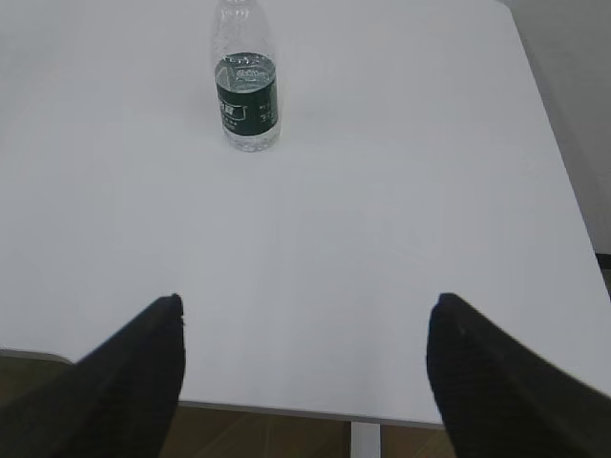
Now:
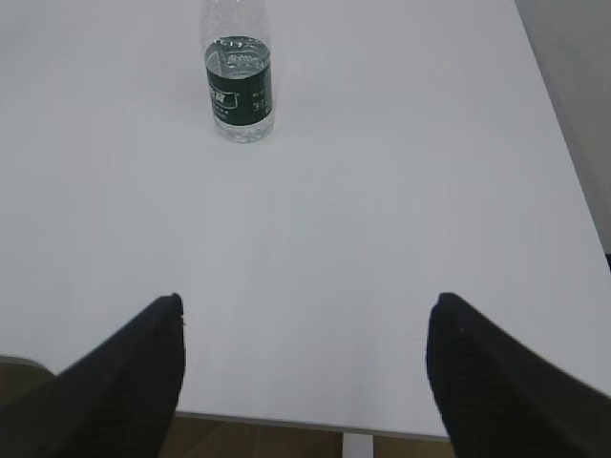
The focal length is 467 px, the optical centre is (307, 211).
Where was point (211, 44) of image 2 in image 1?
[220, 60]
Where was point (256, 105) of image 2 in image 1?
[263, 116]
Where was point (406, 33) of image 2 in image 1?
[405, 45]
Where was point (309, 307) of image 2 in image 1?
[316, 305]
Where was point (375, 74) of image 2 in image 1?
[376, 85]
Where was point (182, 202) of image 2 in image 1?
[195, 209]
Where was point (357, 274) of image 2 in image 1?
[360, 273]
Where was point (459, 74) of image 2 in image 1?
[456, 83]
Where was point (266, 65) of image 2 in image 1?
[272, 79]
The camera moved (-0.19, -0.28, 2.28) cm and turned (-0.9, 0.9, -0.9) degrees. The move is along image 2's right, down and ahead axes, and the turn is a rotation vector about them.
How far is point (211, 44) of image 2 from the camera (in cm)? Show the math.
In image 1: (220, 60)
Lens distortion: small
Corrected for the turn = (220, 60) rotated by (0.9, -0.9, 0.9) degrees = (214, 50)
Disparity in y = 50 - 44 = 6 px, too small to triangulate
Depth ≈ 36.0 cm
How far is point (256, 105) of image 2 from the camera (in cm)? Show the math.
In image 1: (263, 116)
Lens distortion: small
Corrected for the turn = (263, 116) rotated by (0.9, -0.9, 0.9) degrees = (257, 107)
Disparity in y = 107 - 105 = 2 px, too small to triangulate
Depth ≈ 39.6 cm
